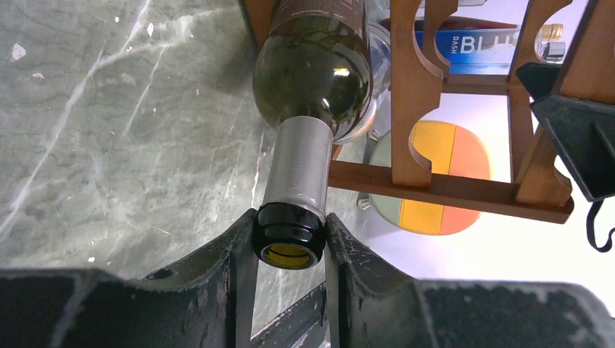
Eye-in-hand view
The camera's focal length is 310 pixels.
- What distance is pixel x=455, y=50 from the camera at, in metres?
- about 0.533 metres
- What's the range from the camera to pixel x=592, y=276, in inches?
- about 27.9 inches
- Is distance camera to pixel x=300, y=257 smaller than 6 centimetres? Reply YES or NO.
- NO
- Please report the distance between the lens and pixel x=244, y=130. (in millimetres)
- about 273 millimetres
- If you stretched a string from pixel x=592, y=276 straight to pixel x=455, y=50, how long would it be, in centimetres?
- about 62.3 centimetres
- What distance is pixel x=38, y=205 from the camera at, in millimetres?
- about 139 millimetres
